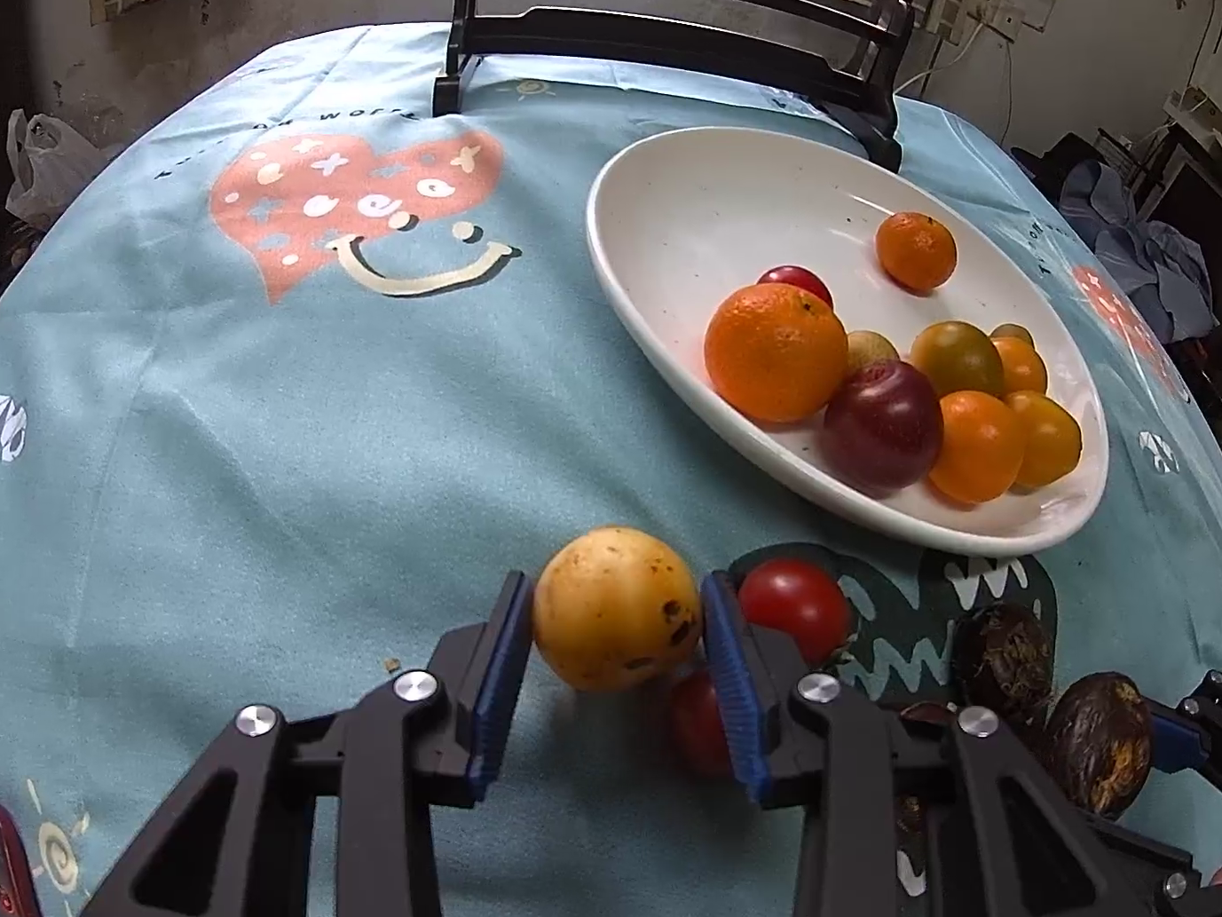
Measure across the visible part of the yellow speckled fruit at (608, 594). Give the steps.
Real size ≈ 3.6 cm
Edge pixels: (585, 534), (642, 682)
Size in pixels = √((642 - 585)² + (682 - 534)²) = 159 px
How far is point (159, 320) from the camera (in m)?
0.16
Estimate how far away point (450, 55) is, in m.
0.29
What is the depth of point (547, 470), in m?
0.16
